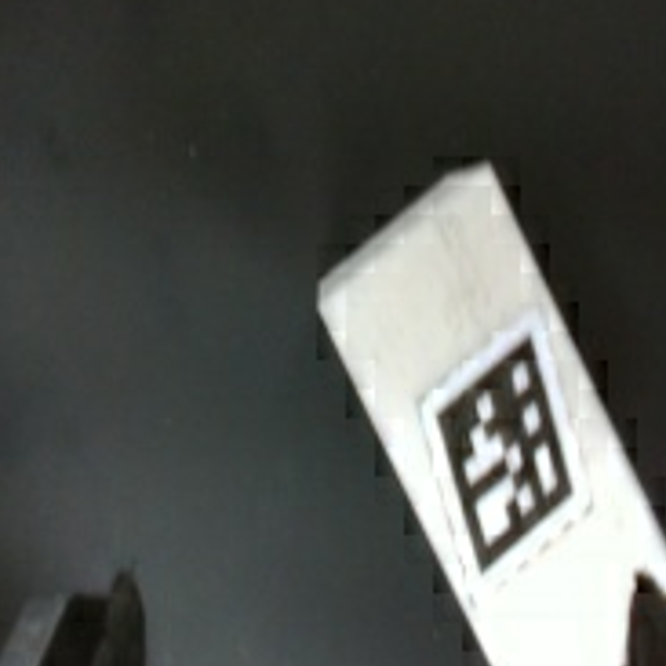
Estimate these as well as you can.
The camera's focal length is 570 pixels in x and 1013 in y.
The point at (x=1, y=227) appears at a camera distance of 5.5 inches.
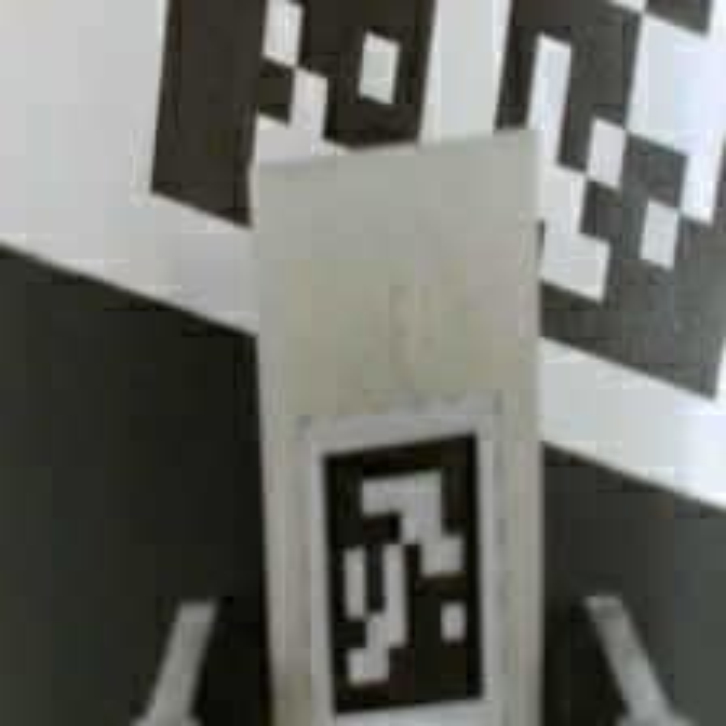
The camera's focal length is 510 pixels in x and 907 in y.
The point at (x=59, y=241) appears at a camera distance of 3.9 inches.
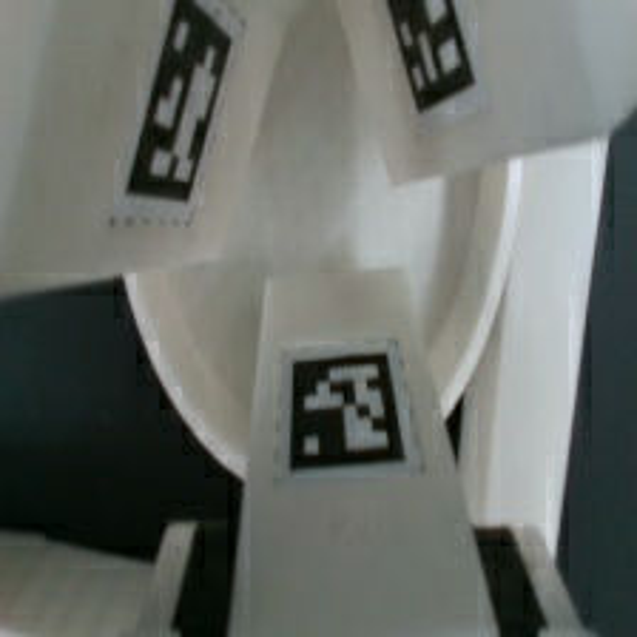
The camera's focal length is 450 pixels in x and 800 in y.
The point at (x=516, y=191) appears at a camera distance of 4.5 inches.
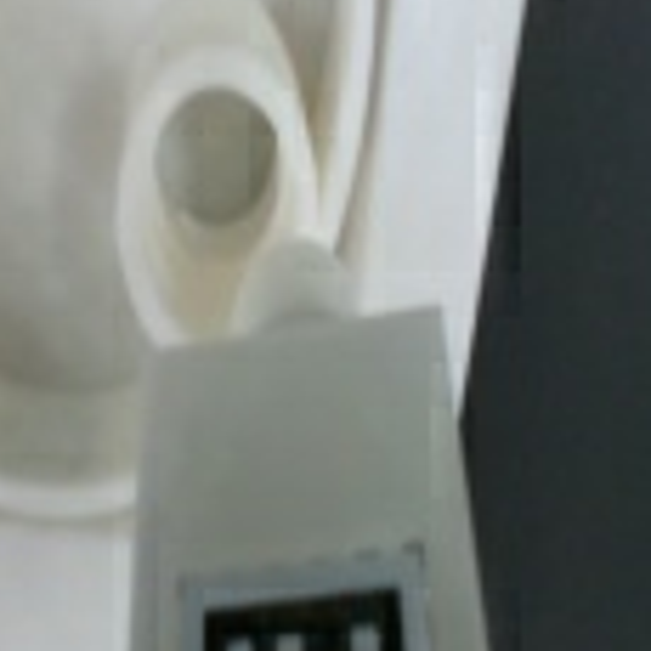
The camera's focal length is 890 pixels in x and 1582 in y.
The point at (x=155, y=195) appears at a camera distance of 6.0 inches.
